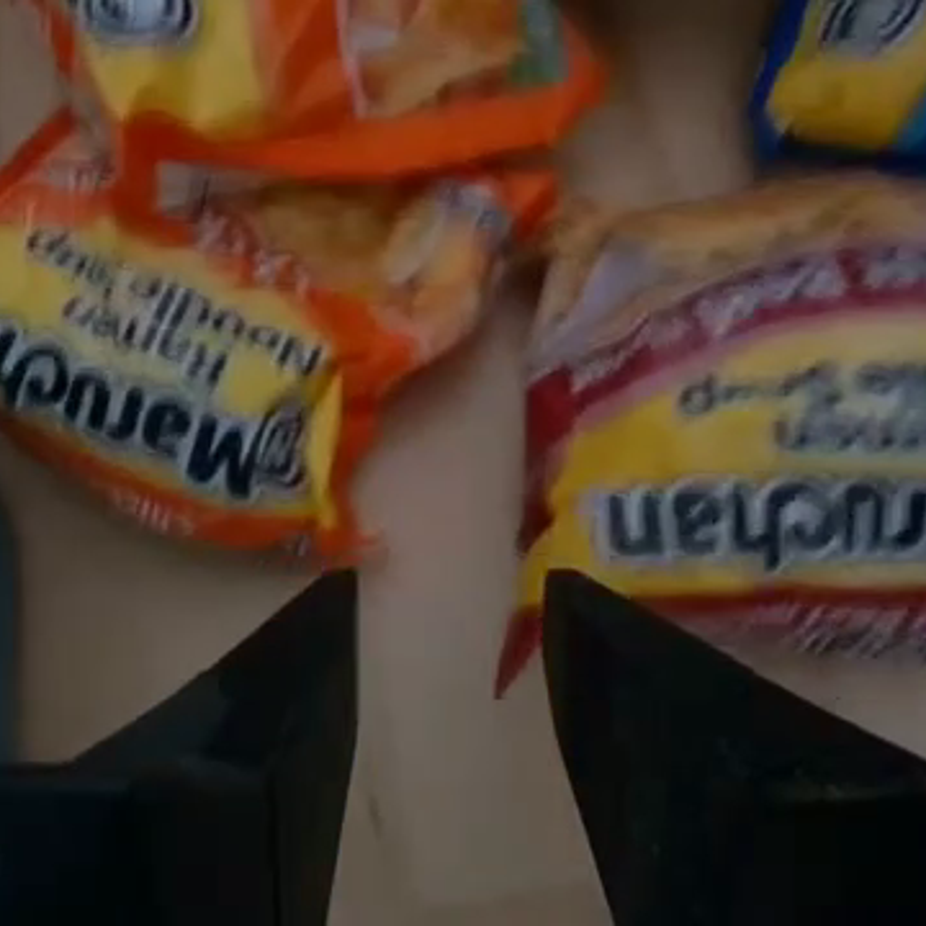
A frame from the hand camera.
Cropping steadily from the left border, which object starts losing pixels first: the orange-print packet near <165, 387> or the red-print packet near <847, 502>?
The orange-print packet

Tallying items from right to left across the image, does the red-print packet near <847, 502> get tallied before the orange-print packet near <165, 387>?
Yes

